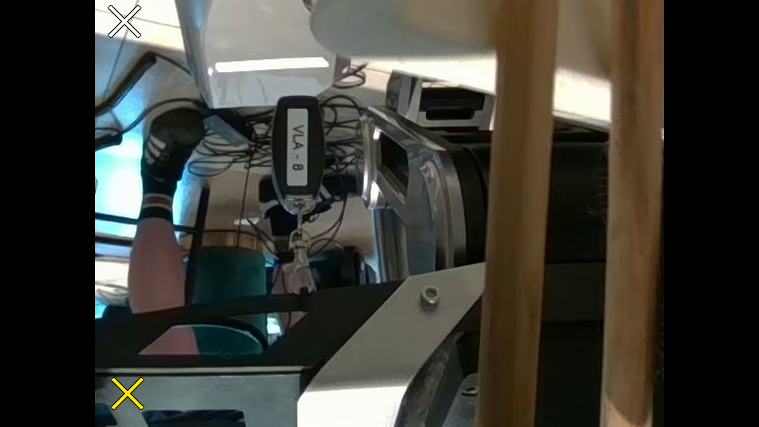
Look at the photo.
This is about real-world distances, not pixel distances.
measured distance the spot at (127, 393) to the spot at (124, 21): 891 millimetres
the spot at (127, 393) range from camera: 307 millimetres
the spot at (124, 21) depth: 1033 millimetres
